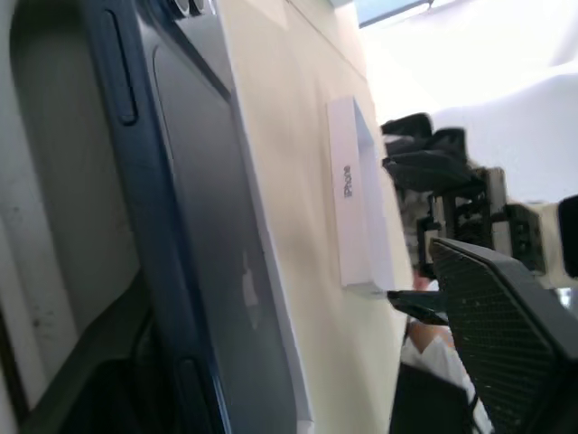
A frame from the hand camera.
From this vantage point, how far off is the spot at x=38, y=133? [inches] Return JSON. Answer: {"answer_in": 3}
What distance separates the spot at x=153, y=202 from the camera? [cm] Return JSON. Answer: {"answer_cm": 6}
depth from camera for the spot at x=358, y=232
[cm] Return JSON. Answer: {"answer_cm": 29}
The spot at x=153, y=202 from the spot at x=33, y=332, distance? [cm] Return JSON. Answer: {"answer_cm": 4}
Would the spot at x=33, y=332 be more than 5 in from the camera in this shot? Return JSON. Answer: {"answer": false}
